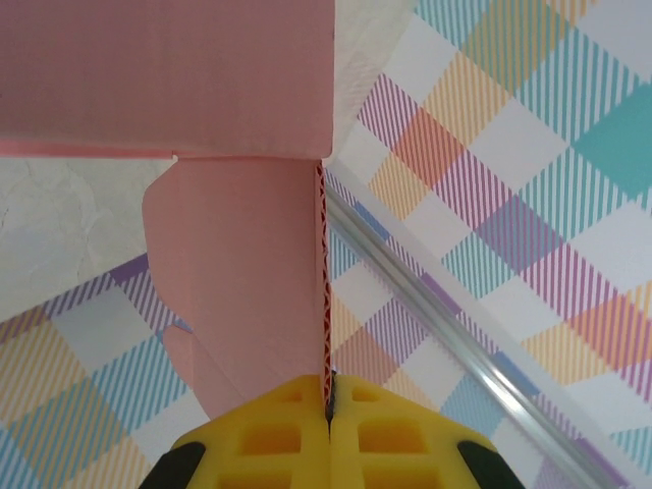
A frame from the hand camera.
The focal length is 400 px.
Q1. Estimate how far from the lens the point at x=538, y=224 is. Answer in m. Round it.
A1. 0.52

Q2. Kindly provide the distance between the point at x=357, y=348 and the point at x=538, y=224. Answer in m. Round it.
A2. 0.32

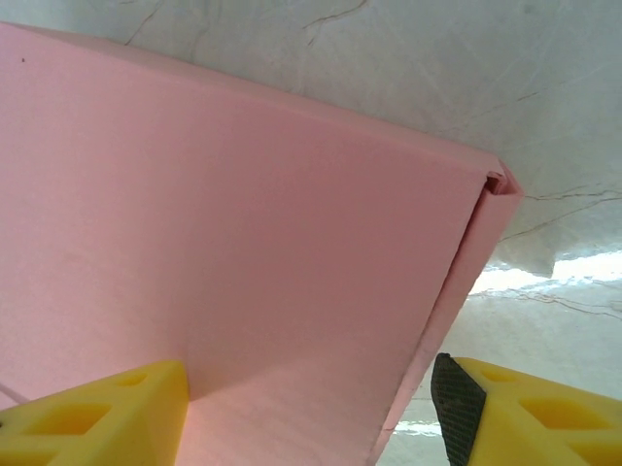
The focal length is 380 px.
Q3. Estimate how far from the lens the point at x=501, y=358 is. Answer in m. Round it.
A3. 0.13

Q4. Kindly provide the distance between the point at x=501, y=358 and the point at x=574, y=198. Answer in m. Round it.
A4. 0.06

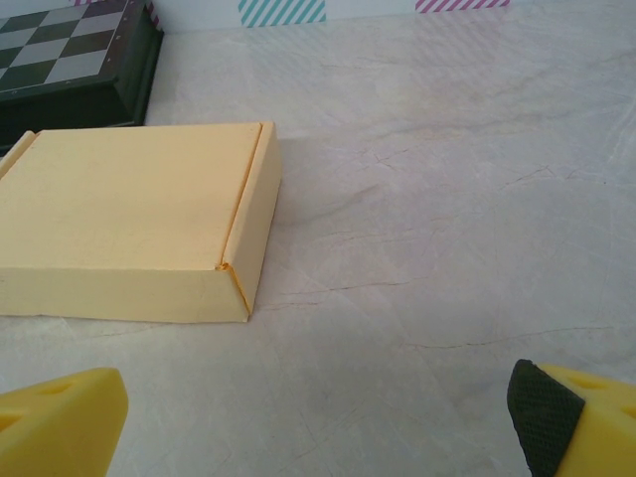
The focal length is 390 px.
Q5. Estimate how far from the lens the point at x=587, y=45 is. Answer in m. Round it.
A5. 0.31

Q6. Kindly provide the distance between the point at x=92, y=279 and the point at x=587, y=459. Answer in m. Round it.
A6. 0.18

